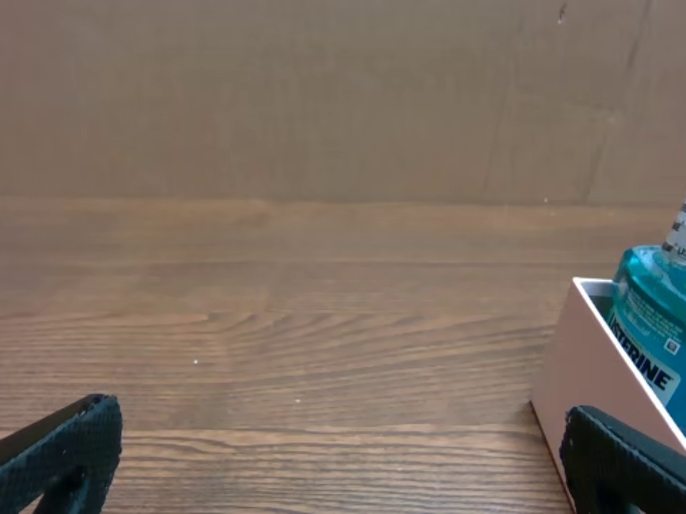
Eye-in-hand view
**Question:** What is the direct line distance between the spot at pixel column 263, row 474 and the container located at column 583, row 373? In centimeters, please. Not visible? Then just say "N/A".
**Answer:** 19 cm

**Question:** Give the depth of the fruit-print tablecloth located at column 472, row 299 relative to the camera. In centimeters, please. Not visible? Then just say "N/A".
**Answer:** N/A

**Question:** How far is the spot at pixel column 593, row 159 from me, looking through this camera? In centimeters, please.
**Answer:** 61 cm

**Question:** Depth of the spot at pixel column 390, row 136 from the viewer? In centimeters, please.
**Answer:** 58 cm

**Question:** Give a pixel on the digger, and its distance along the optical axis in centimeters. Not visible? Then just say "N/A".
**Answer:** N/A

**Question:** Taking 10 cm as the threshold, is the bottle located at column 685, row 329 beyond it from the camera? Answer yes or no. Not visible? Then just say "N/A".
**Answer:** Yes

